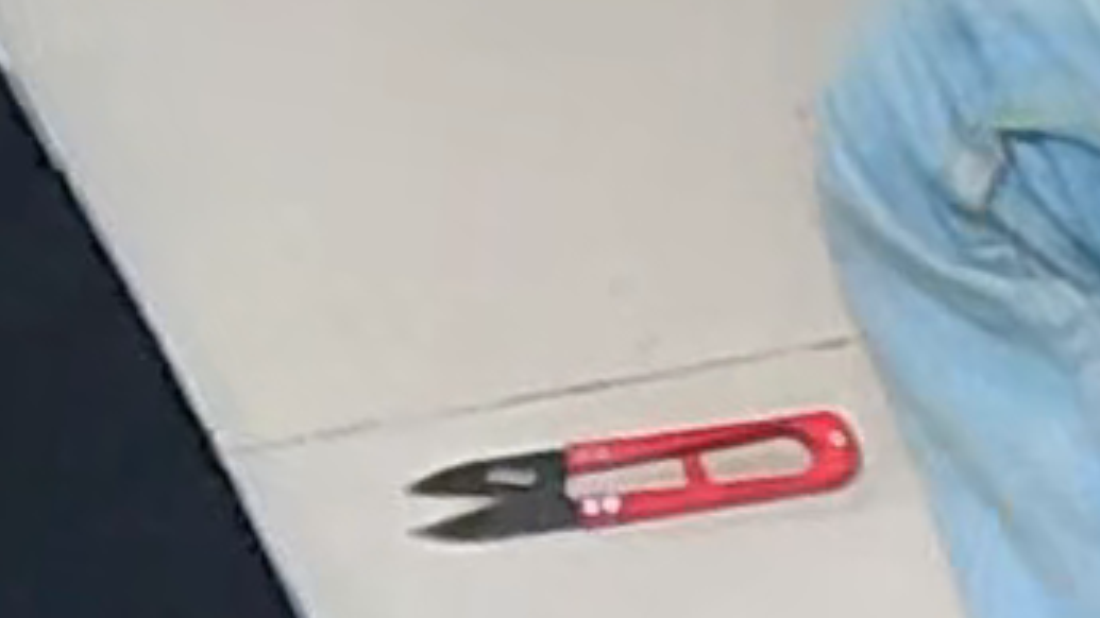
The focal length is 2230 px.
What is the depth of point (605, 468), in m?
0.543
